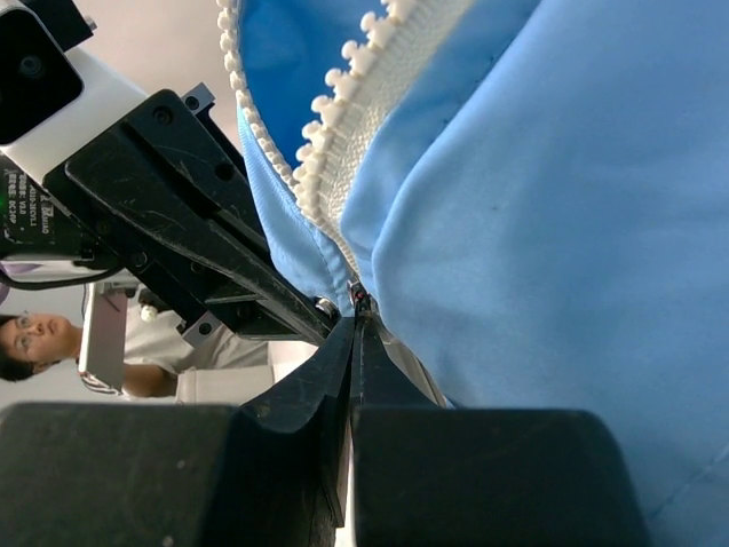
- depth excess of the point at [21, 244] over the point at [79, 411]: 20.7 centimetres
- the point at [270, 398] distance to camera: 8.2 centimetres
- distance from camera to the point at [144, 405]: 3.5 centimetres
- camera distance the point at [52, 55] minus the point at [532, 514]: 14.3 centimetres
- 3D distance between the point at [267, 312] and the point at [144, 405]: 17.2 centimetres
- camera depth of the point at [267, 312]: 20.5 centimetres
